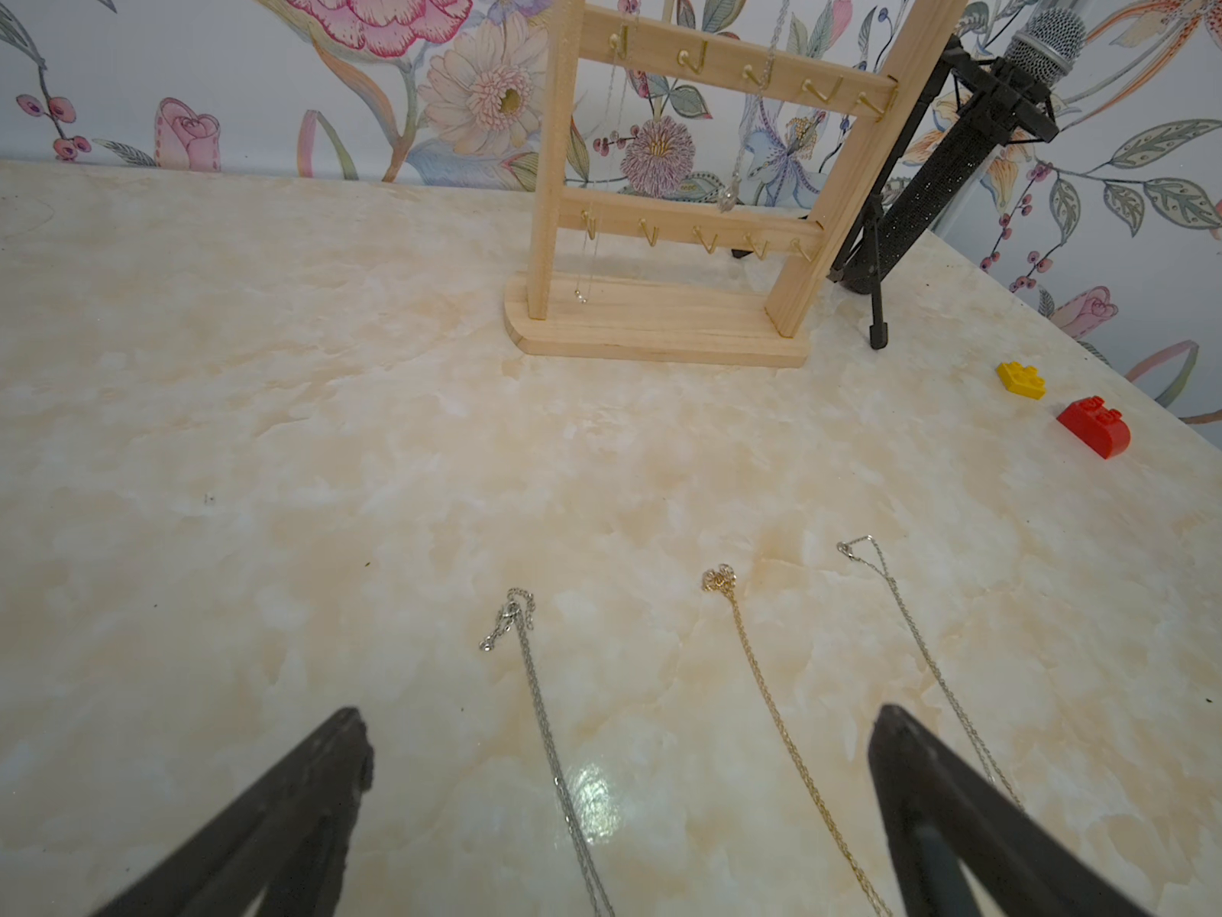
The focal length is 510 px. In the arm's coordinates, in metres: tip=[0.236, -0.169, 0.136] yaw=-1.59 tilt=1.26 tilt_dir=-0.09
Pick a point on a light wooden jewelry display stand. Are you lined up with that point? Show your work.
Light wooden jewelry display stand: pixel (650, 326)
Spot straight below the gripper: (546, 862)
Offset right in the image: about 0.047 m
Offset up in the image: about 0.309 m
Image right, in the arm's axes = (cos(yaw), sin(yaw)) = (cos(-1.59), sin(-1.59)) = (-0.019, -1.000)
Image up, in the arm's axes = (-sin(yaw), cos(yaw)) = (1.000, -0.019)
Move = offset right * image right + offset up * image up = 0.047 * (-0.019, -1.000) + 0.309 * (1.000, -0.019) = (0.308, -0.053) m
New position = tip + move = (0.236, -0.169) + (0.308, -0.053) = (0.544, -0.222) m
Distance to move = sqrt(0.308^2 + (-0.053)^2) = 0.313 m
Lined up (within 0.02 m)? 0.313 >= 0.02, so no
